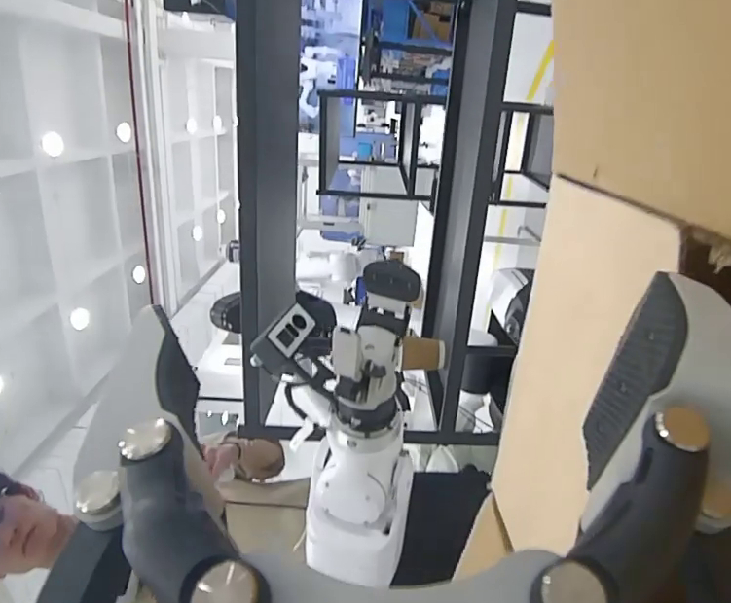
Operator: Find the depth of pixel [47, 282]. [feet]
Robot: 15.2
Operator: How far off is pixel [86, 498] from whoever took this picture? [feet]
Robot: 0.3
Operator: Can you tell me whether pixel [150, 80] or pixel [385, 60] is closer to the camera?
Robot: pixel [385, 60]
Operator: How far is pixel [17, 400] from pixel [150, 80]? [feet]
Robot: 10.5
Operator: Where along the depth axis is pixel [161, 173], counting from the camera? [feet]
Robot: 17.3
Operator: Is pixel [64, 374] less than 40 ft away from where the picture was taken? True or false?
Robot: True
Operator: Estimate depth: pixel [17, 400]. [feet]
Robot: 14.4
